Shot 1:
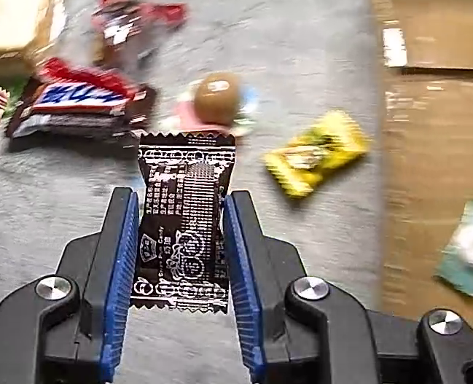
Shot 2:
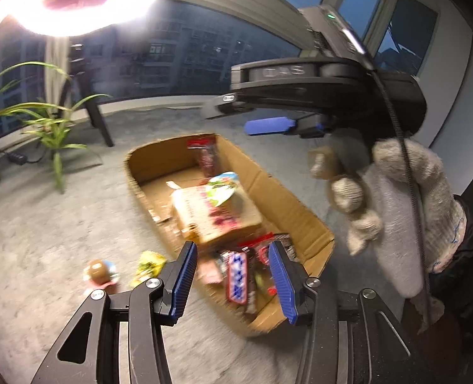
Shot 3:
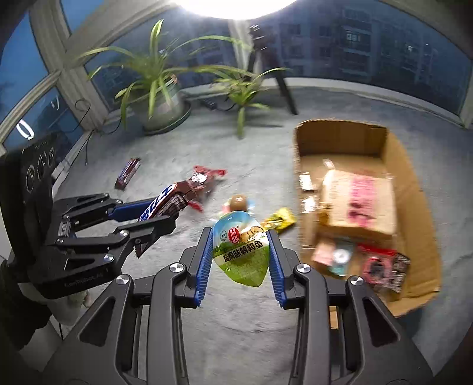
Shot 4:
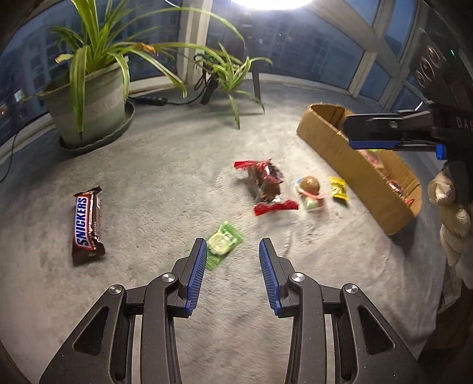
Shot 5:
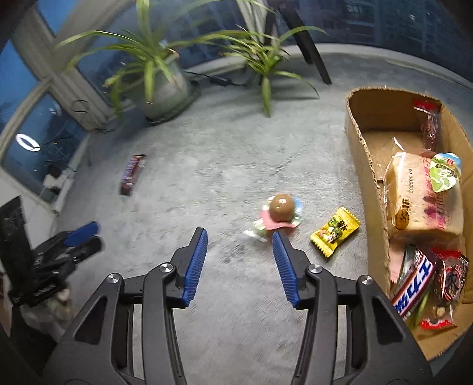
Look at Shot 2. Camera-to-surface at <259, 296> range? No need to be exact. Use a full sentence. The estimated depth of the surface at <259, 296> from the camera is 195 mm.
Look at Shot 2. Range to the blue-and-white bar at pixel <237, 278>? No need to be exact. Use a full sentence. Measured from the camera, the blue-and-white bar at pixel <237, 278> is 182 mm away.
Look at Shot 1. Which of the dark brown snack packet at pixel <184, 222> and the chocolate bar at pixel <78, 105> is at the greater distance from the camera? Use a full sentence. Depth comparison of the dark brown snack packet at pixel <184, 222> and the chocolate bar at pixel <78, 105>: the farther is the chocolate bar.
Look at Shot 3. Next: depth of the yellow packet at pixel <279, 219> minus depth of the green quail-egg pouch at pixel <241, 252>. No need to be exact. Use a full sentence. The camera's distance to the yellow packet at pixel <279, 219> is greater than its distance to the green quail-egg pouch at pixel <241, 252> by 116 mm.
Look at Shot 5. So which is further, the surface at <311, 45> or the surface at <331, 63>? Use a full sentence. Out of the surface at <311, 45> and the surface at <331, 63>, the one further from the camera is the surface at <331, 63>.
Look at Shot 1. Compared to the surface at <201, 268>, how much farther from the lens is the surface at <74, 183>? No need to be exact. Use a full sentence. Along the optical axis, the surface at <74, 183> is offset behind the surface at <201, 268> by 108 mm.
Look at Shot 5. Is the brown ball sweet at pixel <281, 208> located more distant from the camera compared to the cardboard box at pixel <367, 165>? Yes.
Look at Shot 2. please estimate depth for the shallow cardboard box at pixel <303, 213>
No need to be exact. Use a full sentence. The depth of the shallow cardboard box at pixel <303, 213> is 244 mm.
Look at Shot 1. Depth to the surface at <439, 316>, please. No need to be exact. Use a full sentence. Seen from the camera, the surface at <439, 316> lies at a depth of 80 mm.
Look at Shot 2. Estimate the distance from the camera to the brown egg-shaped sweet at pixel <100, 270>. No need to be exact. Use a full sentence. The camera sees the brown egg-shaped sweet at pixel <100, 270> at a depth of 145 mm.
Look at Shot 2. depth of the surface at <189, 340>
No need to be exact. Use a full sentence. The depth of the surface at <189, 340> is 144 mm.
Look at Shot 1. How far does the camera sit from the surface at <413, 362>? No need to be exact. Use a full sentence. The range from the camera to the surface at <413, 362> is 76 mm.
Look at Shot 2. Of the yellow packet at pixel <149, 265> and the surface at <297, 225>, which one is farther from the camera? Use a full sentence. Of the surface at <297, 225> and the yellow packet at pixel <149, 265>, the one with the larger depth is the surface at <297, 225>.
